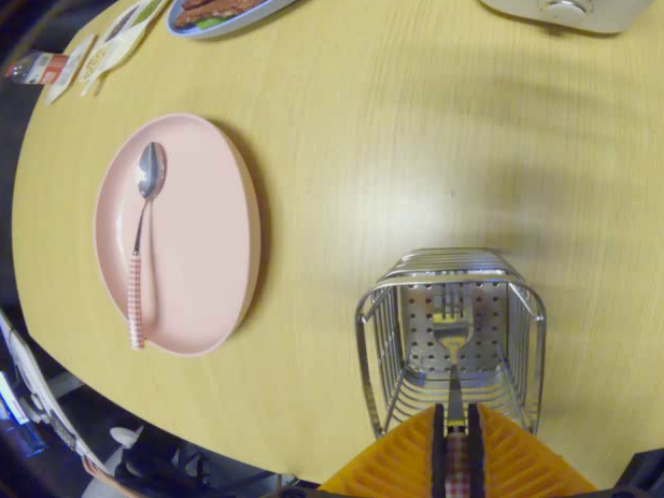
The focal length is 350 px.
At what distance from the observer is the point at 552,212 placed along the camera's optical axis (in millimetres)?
191

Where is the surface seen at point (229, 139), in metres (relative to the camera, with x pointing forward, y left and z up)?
(0.243, 0.085, 0.091)

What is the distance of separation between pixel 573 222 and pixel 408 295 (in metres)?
0.12

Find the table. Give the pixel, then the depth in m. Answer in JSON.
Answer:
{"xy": [524, 147], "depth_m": 0.194}

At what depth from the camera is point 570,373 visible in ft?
0.63

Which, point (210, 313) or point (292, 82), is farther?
point (210, 313)

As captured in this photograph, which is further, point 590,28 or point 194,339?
point 194,339

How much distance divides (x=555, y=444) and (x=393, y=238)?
0.776 ft

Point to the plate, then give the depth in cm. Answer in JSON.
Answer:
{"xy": [202, 233], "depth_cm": 27.7}

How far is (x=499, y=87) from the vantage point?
19.4cm

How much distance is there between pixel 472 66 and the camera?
19.9cm

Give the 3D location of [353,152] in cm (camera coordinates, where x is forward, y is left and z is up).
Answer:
(23.4, -1.1, 7.6)

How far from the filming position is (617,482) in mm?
175

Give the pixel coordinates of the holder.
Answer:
(493, 347)

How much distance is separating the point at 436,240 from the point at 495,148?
8.1 cm

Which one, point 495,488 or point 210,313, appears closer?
point 495,488

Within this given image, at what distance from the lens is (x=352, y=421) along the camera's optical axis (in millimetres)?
258

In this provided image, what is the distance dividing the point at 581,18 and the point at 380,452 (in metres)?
0.30

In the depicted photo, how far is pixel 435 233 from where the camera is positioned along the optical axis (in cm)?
22.0

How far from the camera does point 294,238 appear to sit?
0.25 m
